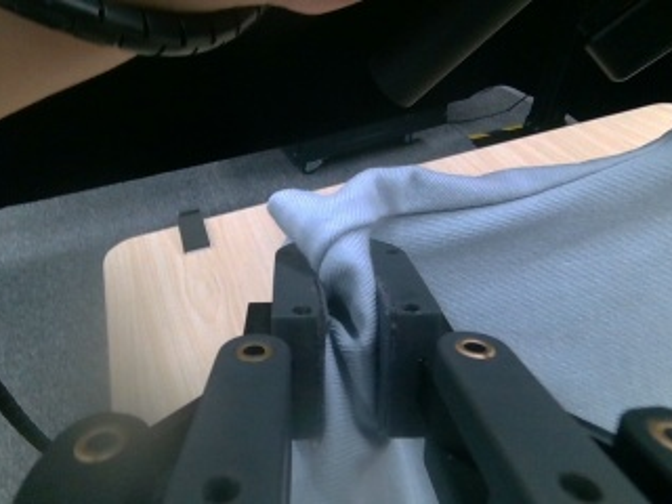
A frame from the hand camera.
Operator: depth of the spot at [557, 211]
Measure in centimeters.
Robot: Approx. 12 centimeters
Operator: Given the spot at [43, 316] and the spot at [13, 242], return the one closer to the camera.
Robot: The spot at [43, 316]
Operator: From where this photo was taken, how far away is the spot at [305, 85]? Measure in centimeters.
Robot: Approx. 132 centimeters
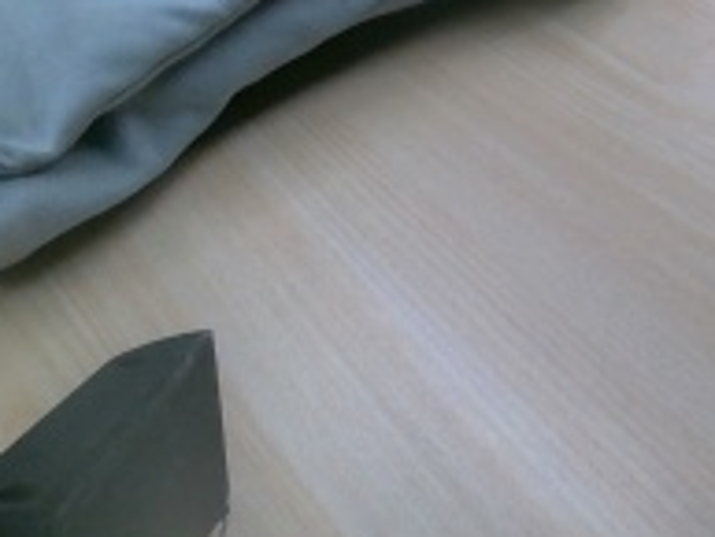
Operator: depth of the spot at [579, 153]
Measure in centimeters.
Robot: Approx. 18 centimeters
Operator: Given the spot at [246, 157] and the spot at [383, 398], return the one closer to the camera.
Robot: The spot at [383, 398]
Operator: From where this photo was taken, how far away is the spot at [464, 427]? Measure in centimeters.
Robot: Approx. 14 centimeters
